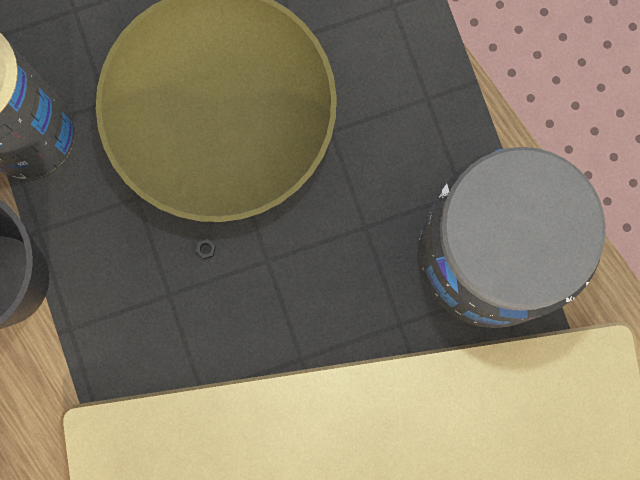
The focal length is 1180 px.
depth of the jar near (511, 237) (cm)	55.2
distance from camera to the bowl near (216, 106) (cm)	67.1
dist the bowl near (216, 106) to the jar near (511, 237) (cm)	20.4
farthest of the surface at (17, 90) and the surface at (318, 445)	surface at (318, 445)
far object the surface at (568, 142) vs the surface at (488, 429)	surface at (568, 142)
